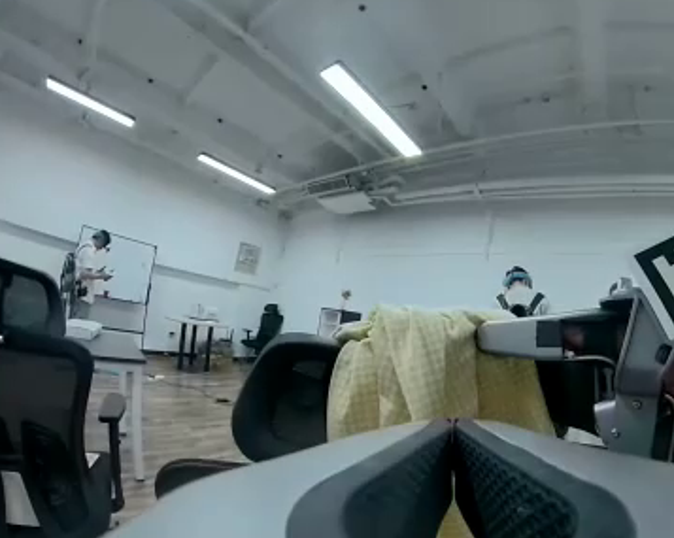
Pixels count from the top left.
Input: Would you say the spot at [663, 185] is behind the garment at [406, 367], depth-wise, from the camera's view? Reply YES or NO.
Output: YES
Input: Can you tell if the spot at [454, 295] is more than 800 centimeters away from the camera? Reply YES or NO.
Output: NO
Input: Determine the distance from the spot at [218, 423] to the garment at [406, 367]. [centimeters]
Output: ~317.2 centimeters
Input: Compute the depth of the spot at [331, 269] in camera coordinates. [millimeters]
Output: Approximately 5207 millimeters.
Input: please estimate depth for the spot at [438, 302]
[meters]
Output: 3.489 meters from the camera.
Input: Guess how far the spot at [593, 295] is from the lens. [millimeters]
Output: I'd estimate 2127 millimeters.
